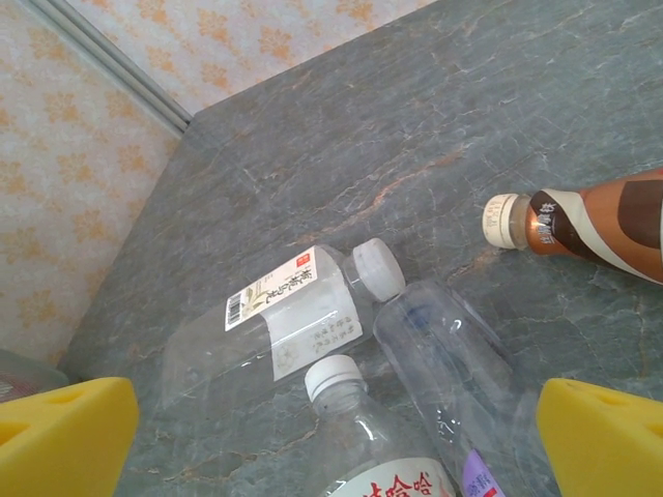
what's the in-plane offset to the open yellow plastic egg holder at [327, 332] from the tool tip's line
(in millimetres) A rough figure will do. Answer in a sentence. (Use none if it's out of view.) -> none
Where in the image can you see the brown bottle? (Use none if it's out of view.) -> [601, 223]
